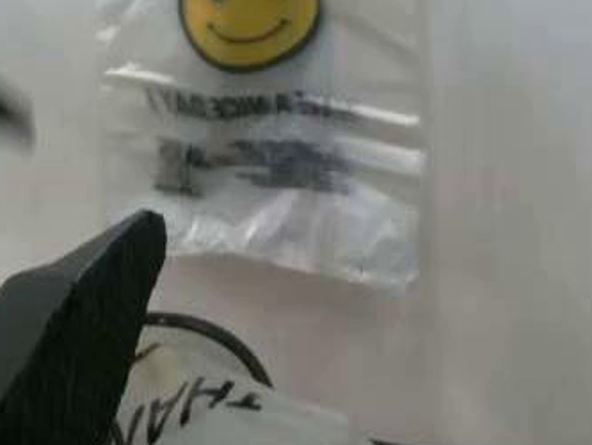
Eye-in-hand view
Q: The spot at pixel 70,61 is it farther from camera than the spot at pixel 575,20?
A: Yes.
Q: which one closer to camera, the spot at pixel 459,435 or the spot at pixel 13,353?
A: spot at pixel 13,353
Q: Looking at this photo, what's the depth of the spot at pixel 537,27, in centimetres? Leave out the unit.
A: 46
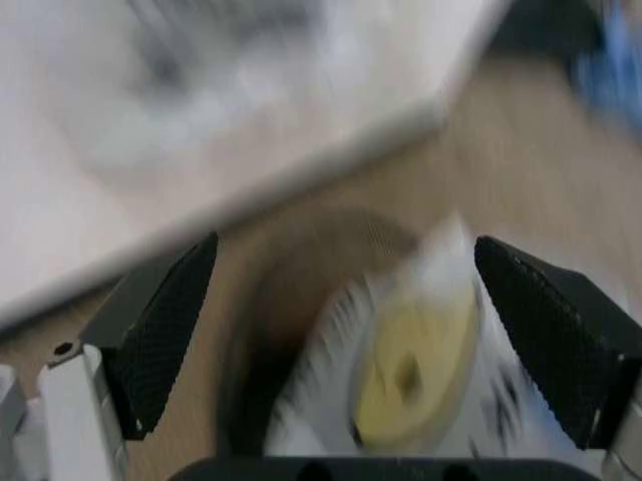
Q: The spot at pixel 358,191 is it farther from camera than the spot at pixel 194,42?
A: Yes.
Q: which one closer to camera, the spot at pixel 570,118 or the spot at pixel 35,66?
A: spot at pixel 35,66
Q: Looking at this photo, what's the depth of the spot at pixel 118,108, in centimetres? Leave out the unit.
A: 25
